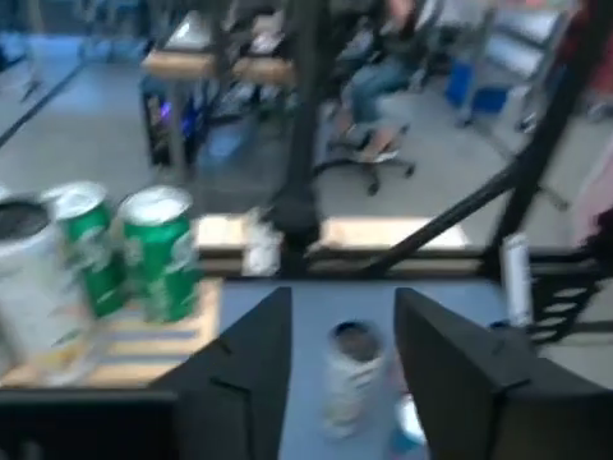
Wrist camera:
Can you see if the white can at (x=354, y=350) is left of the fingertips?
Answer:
no
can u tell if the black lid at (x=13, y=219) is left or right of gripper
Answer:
left
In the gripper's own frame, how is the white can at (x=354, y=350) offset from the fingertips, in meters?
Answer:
right: 0.040 meters, down: 0.204 meters, forward: 0.264 meters
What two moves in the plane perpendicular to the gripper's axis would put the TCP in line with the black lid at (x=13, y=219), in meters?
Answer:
left: 0.208 meters, down: 0.030 meters
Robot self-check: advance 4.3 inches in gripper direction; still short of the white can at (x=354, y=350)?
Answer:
yes
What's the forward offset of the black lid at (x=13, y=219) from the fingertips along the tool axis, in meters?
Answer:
0.167 meters
